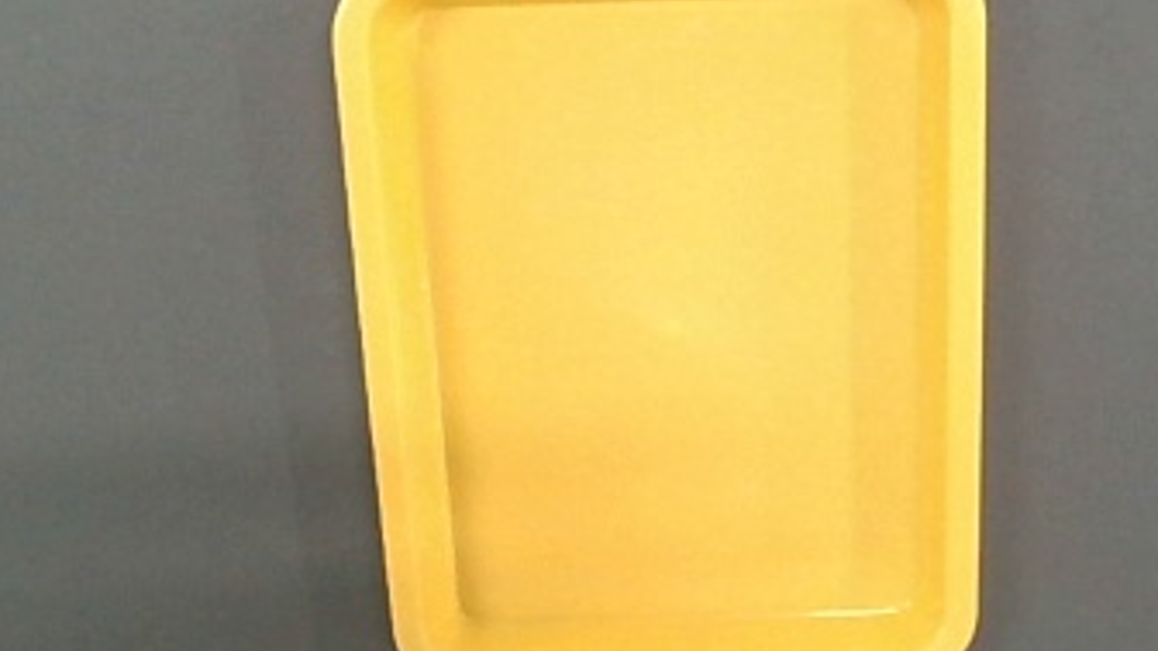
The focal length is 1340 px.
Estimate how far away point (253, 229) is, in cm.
58.8
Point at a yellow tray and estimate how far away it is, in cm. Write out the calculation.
Position in the image: (670, 315)
Edges: (360, 327), (984, 309)
Apparent span = √((984 - 360)² + (327 - 309)²) = 624 px
Physical span ≈ 26.7 cm
Distance = focal length · physical span / apparent span = 1340 · 26.7 / 624 = 57.3 cm
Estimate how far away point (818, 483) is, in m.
0.613
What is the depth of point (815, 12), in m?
0.562
